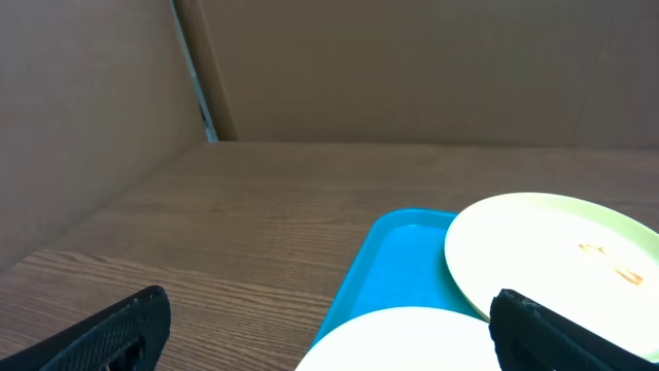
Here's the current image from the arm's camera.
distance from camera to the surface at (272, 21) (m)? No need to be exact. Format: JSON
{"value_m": 0.60}
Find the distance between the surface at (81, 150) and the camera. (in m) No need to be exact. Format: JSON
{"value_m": 0.51}
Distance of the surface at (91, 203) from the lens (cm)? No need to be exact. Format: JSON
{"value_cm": 53}
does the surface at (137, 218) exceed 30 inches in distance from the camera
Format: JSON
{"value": false}
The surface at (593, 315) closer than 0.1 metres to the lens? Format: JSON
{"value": false}
